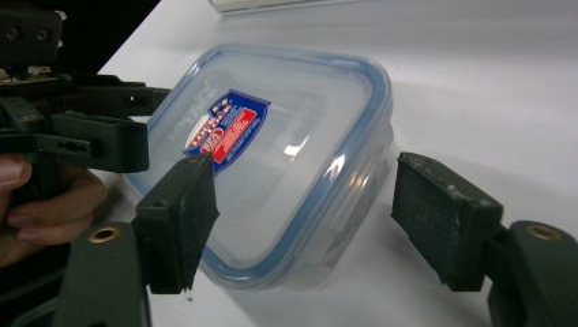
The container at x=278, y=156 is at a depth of 11.9 centimeters.
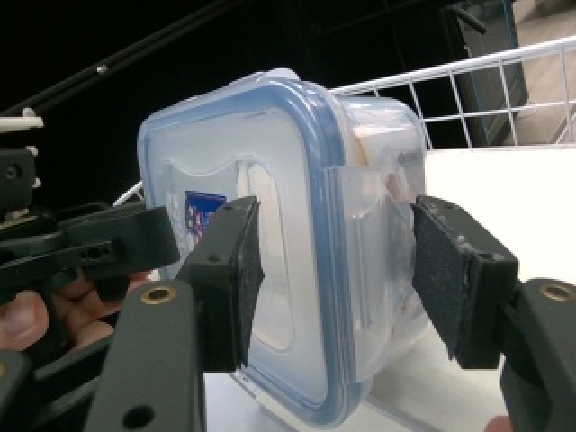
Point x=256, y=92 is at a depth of 10.3 centimeters.
